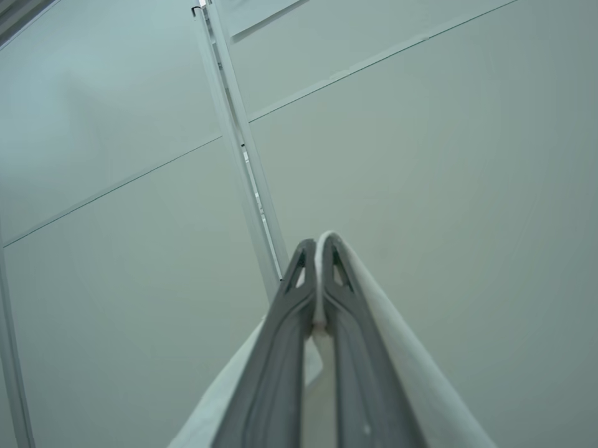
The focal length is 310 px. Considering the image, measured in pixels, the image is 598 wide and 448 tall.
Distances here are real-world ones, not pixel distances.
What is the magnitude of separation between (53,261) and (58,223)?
3.50 inches

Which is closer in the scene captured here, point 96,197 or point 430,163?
point 430,163

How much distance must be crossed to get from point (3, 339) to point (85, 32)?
774mm

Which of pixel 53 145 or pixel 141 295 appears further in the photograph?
pixel 53 145

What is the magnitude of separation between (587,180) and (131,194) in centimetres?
78.3

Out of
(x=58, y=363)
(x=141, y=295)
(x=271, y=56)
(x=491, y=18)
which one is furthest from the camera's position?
(x=58, y=363)

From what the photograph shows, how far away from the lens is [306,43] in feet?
1.76

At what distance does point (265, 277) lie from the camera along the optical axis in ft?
1.76

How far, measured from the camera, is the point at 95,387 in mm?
652

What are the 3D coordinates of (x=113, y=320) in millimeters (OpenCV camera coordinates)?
(-382, 199, 640)

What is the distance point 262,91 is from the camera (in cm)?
56.7

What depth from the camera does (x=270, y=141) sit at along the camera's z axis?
554 millimetres

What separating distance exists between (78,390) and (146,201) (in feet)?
1.46

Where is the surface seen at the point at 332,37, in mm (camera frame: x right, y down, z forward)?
(58, -324, 524)

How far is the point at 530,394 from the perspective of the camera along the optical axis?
418 millimetres

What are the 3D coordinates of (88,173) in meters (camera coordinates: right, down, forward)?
(-0.468, -0.113, 0.690)

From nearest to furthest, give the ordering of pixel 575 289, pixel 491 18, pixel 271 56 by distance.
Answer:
pixel 575 289 → pixel 491 18 → pixel 271 56

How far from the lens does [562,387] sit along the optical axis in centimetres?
40.7

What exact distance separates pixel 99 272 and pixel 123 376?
22.0 cm

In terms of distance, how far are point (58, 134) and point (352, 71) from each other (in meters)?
0.70

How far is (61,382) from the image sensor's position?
2.243 ft

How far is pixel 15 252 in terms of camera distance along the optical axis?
0.75 metres

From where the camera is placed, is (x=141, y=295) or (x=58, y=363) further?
(x=58, y=363)
